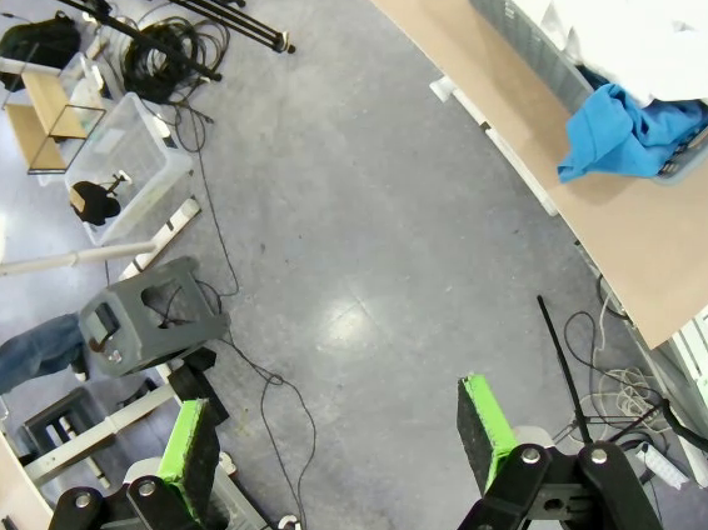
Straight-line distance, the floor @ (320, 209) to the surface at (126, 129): 0.91 m.
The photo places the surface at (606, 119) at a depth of 0.31 m.
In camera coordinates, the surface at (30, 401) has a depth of 2.20 m.
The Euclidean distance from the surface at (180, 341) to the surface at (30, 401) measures 1.73 m.
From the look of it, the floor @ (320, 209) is 1.47 m from the camera.
